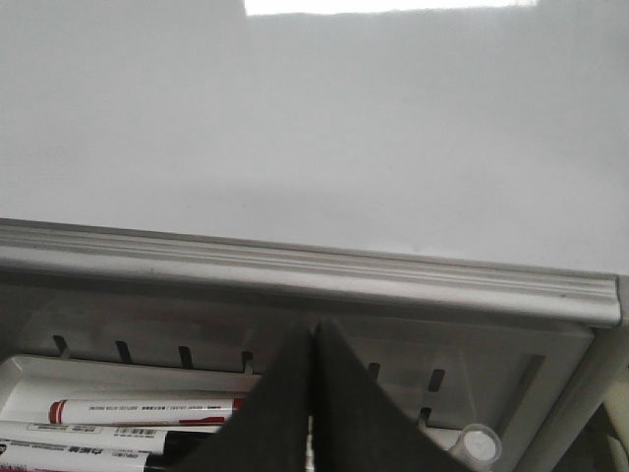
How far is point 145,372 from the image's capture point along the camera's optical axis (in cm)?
31.7

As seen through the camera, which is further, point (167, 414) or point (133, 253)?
point (167, 414)

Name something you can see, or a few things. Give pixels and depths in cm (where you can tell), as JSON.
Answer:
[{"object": "rail", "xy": [296, 266], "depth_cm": 18.9}, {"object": "marker tray", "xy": [29, 378], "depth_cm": 31.6}, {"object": "clear cap", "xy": [481, 443]}, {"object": "red marker", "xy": [148, 409], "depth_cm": 30.2}]

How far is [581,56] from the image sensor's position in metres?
0.198

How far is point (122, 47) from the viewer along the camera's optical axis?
0.661 feet

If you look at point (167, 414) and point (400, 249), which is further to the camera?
point (167, 414)

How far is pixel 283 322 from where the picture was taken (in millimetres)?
259

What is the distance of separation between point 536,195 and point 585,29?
2.86 inches

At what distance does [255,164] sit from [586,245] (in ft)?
0.440

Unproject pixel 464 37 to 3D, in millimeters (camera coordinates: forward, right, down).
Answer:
(199, 60, -77)

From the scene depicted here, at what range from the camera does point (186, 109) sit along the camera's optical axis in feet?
0.651

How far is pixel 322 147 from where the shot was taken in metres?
0.195

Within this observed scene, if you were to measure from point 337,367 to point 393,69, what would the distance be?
145 millimetres

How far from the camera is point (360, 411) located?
7.5 cm

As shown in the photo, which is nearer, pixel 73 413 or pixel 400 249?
pixel 400 249

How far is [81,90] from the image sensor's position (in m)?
0.200

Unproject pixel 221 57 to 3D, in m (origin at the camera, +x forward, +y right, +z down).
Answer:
(0.200, -0.040, -0.069)

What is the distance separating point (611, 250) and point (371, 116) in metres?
0.107
